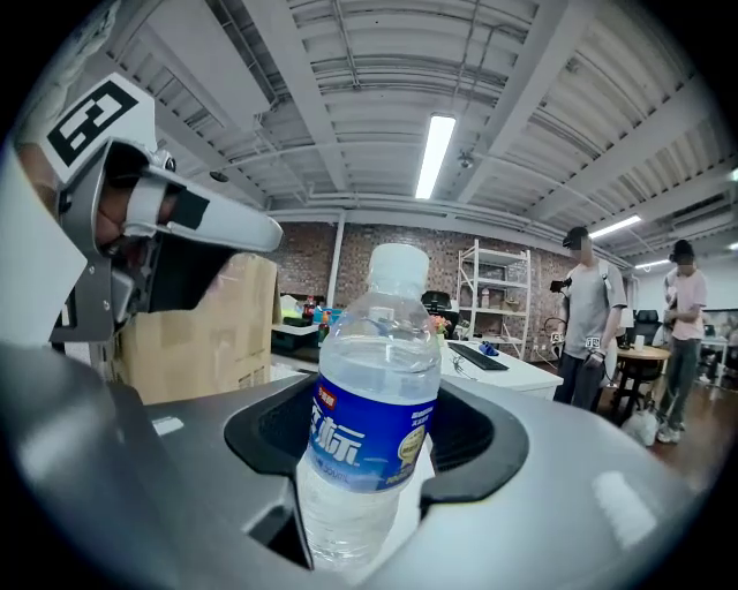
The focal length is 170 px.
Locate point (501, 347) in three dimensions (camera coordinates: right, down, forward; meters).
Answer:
(2.315, 1.005, 2.581)

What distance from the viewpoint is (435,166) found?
4.768 ft

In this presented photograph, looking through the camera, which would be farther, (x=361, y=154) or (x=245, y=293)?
(x=361, y=154)

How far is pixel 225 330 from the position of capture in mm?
236

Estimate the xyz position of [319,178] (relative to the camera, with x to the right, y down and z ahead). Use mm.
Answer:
(-853, -1914, 2584)

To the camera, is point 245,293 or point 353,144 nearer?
point 245,293

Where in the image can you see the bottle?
(371, 430)

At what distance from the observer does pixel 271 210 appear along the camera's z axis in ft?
10.83

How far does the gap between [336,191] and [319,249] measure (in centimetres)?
113.7

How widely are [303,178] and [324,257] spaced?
1.45 metres

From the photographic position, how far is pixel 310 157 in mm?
2109

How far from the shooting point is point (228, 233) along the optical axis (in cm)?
8.5

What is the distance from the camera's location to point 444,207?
98.98 inches

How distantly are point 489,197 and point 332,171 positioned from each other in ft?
8.64

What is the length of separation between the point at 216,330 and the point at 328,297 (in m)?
2.70

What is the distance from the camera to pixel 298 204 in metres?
3.24

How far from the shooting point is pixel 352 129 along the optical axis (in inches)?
64.36
